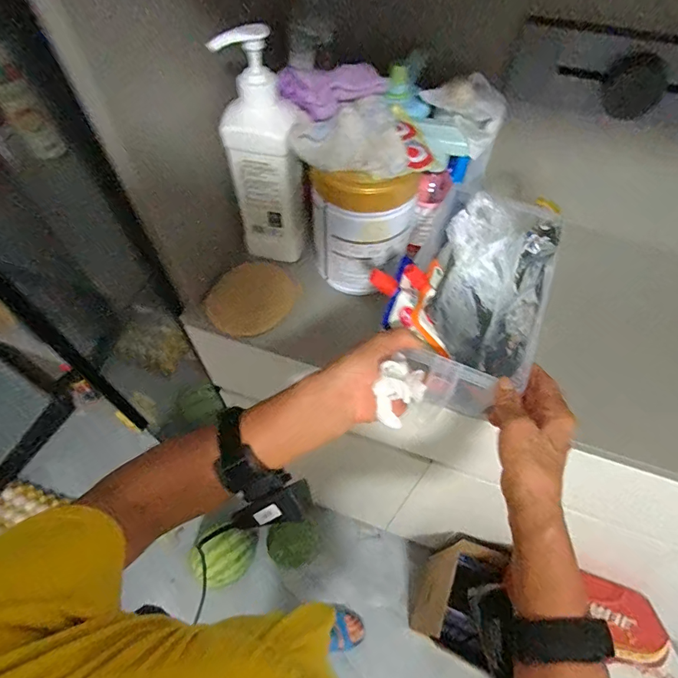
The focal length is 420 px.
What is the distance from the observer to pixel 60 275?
0.509 m

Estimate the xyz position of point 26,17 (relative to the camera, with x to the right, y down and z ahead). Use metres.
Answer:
(-0.192, -0.197, 0.258)

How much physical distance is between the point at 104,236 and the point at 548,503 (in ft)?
1.778

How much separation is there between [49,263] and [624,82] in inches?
29.02

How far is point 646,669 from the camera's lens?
0.708m

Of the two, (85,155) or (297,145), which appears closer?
(85,155)

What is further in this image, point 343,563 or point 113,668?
point 343,563

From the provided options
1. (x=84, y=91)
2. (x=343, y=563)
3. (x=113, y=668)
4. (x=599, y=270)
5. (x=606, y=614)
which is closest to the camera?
(x=113, y=668)

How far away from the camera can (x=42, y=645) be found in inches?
8.58

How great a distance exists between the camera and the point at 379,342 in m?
0.375

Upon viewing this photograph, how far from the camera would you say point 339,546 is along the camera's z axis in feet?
4.023

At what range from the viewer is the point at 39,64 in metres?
0.298

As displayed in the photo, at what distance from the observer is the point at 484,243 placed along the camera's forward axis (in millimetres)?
528

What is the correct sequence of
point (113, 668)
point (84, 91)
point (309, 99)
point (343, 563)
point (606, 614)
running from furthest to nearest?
point (343, 563)
point (606, 614)
point (309, 99)
point (84, 91)
point (113, 668)

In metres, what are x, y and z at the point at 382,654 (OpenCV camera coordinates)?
(0.122, 0.875, 1.164)

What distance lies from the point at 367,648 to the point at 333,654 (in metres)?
0.097

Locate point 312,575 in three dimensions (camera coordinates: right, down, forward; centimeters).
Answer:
(-7.6, 68.1, 120.7)

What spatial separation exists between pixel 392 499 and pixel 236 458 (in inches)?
38.13

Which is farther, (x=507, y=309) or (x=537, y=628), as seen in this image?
(x=507, y=309)

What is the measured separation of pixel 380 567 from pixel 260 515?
1.027 m

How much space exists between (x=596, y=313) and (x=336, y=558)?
3.156 ft

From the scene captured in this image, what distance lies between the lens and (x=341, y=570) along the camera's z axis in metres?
1.230

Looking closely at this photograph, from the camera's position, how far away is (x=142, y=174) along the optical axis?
484 mm
